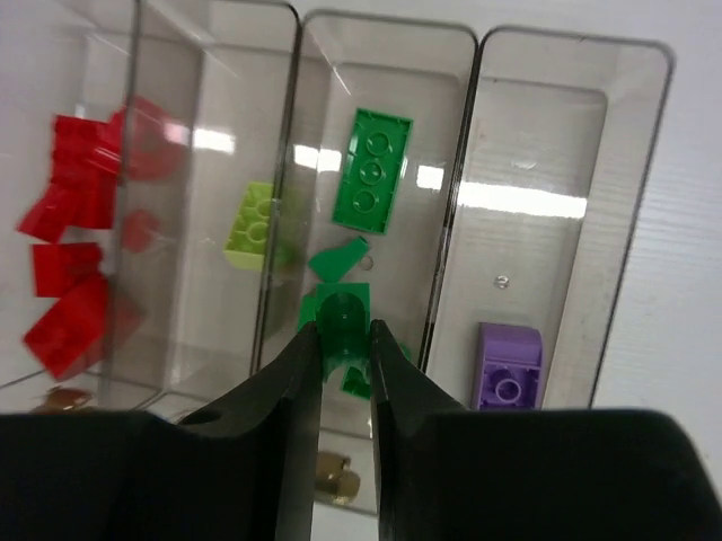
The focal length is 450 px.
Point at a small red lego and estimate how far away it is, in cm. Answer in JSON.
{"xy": [61, 265], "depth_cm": 25.5}
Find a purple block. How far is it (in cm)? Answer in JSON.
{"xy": [510, 361], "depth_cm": 23.7}
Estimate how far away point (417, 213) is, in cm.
25.6
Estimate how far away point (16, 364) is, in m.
0.306
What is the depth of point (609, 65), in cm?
23.1
